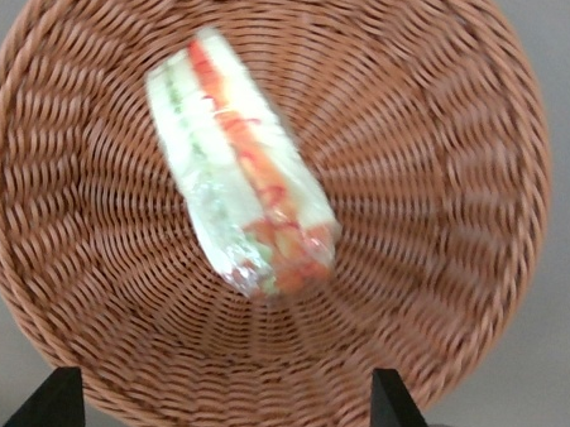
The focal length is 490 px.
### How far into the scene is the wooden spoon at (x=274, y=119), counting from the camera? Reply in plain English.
I don't see a wooden spoon.

